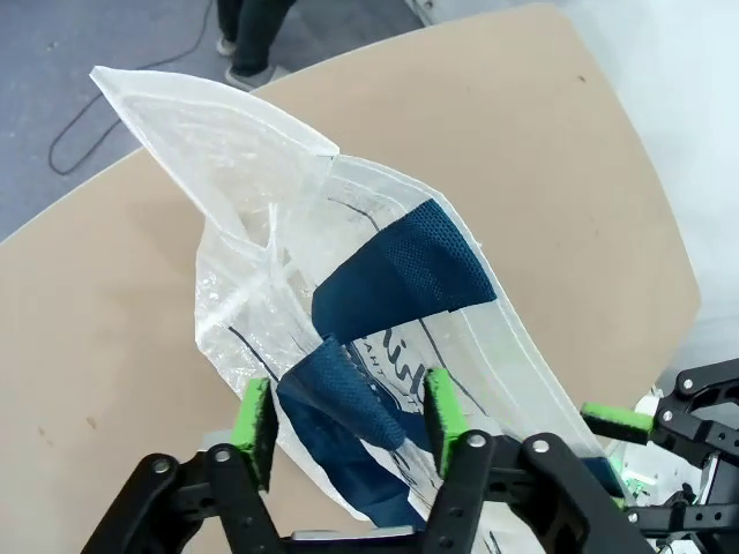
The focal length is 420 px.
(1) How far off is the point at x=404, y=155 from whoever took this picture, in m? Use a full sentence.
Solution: From the lens, the point at x=404, y=155 is about 0.407 meters away.
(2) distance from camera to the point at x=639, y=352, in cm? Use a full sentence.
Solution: The point at x=639, y=352 sits 50.7 centimeters from the camera.
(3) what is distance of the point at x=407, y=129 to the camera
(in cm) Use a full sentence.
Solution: From the lens, the point at x=407, y=129 is about 41.0 centimeters away.
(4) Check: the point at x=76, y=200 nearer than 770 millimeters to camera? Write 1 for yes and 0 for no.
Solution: 1
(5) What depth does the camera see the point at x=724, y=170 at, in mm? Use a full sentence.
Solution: The distance from the camera to the point at x=724, y=170 is 894 millimeters.
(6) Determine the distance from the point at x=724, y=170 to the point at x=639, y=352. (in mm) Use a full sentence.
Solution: The distance separating the point at x=724, y=170 and the point at x=639, y=352 is roughly 895 millimeters.
